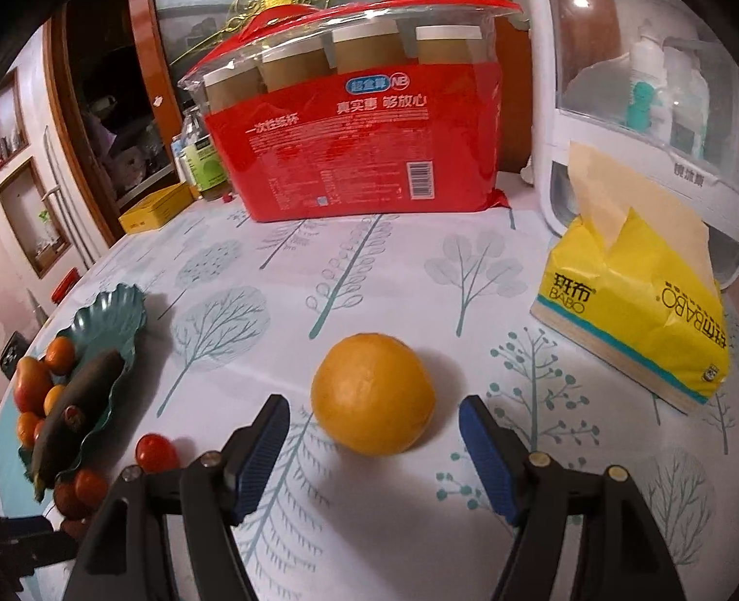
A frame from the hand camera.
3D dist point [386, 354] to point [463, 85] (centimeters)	21
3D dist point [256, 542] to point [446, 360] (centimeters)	14
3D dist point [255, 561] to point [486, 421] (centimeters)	12
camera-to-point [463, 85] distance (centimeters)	18
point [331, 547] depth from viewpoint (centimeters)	9
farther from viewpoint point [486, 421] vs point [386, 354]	point [386, 354]
